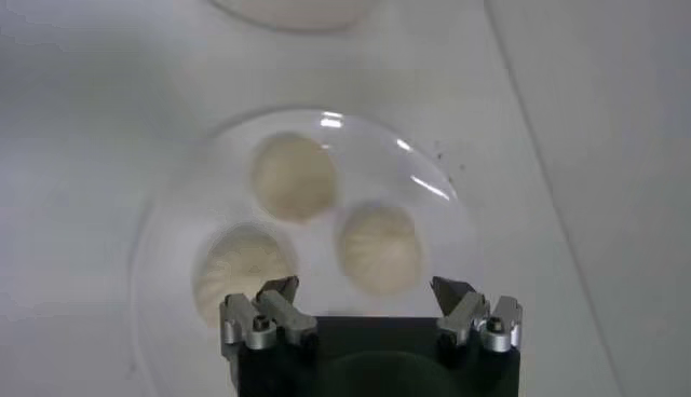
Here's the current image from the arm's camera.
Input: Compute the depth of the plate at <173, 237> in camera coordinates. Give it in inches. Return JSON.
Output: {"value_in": 11.3}
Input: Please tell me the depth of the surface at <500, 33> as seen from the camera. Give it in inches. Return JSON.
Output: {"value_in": 18.4}
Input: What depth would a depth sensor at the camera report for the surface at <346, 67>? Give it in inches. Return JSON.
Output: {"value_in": 15.3}
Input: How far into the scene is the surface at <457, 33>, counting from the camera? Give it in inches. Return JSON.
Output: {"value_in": 17.5}
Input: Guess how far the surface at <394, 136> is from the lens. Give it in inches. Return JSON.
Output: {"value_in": 14.4}
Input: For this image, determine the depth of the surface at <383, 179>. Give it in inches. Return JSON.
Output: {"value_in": 14.1}
